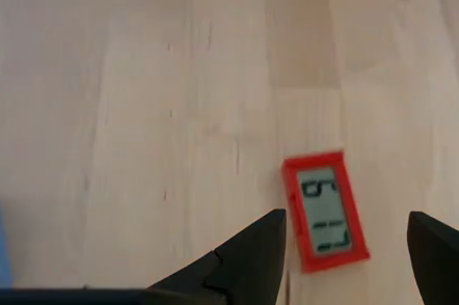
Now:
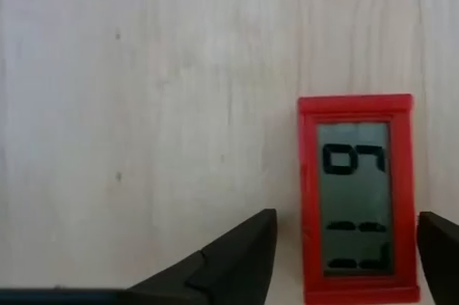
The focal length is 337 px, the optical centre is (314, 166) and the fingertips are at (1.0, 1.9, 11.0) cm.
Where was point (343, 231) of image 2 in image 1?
[321, 227]
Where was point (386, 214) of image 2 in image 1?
[342, 214]
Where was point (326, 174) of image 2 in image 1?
[305, 198]
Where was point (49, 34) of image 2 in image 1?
[128, 110]
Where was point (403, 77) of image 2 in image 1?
[336, 143]
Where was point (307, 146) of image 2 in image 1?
[293, 184]
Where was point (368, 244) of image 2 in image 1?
[336, 233]
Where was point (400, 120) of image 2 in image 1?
[339, 165]
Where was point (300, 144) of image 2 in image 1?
[288, 183]
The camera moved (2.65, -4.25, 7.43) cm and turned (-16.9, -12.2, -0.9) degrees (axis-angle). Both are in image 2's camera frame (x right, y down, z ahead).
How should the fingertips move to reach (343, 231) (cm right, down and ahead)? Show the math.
In image 1: (321, 227)
Lens distortion: small
Without the rotation = (321, 227) rotated by (16.9, 12.2, 0.9) degrees = (394, 127)
Parallax in y = 127 - 231 = -104 px
Pixels from centre = 127 - 166 = -39 px
Depth = (focal length × move down - pixels from centre × move ahead) / parallax = (337 × (-4.25) - (-39) × 7.43) / (-104) = (-1432.25 - (-289.77)) / (-104) = -1142.48 / (-104) = 11.0 cm
Right of the camera = (x - centre x) × depth / focal length = (343 - 314) × 11.0 / 337 = 0.9 cm
Down from the camera = (y - centre y) × depth / focal length = (231 - 166) × 11.0 / 337 = 2.1 cm
Offset = (right, down, depth) - fingertips = (0.9, 2.1, 11.0) - (1.0, 1.9, 11.0) = (-0.1, 0.2, 0.0) cm
Between the fingers? yes
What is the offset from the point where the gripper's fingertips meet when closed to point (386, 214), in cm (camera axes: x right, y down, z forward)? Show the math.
In image 1: (342, 214)
Lens distortion: small
Without the rotation = (342, 214) rotated by (16.9, 12.2, 0.9) degrees = (417, 114)
Parallax in y = 114 - 214 = -100 px
Pixels from centre = 114 - 166 = -52 px
Depth = (focal length × move down - pixels from centre × move ahead) / parallax = (337 × (-4.25) - (-52) × 7.43) / (-100) = (-1432.25 - (-386.36)) / (-100) = -1045.89 / (-100) = 10.5 cm
Right of the camera = (x - centre x) × depth / focal length = (386 - 314) × 10.5 / 337 = 2.2 cm
Down from the camera = (y - centre y) × depth / focal length = (214 - 166) × 10.5 / 337 = 1.5 cm
Offset = (right, down, depth) - fingertips = (2.2, 1.5, 10.5) - (1.0, 1.9, 11.0) = (1.2, -0.4, -0.5) cm
Between the fingers? yes
